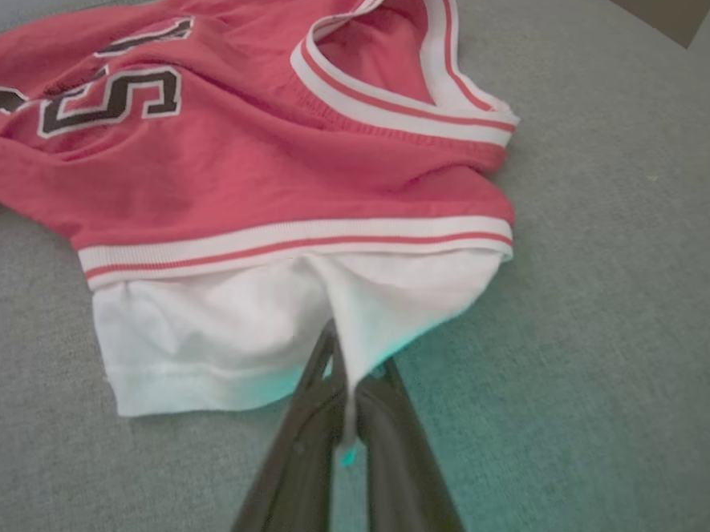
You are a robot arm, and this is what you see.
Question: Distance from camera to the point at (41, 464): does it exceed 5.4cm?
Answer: yes

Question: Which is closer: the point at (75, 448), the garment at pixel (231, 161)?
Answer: the point at (75, 448)

